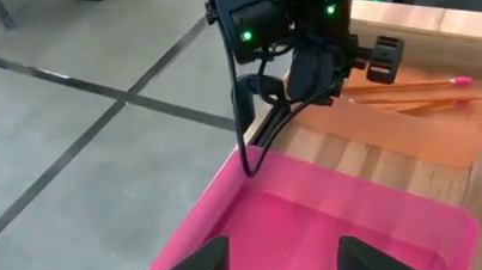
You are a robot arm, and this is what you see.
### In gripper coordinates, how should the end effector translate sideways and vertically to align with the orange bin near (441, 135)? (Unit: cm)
right: 20.8, then down: 4.1

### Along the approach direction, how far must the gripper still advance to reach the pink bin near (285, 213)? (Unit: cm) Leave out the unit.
32.5

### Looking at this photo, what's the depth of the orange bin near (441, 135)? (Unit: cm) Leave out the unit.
45.4

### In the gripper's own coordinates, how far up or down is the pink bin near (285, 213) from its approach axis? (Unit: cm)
down: 12.8

